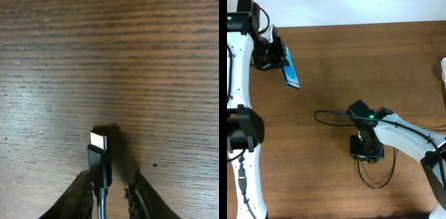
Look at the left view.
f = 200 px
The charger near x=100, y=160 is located 17 mm from the end effector's fingertips.
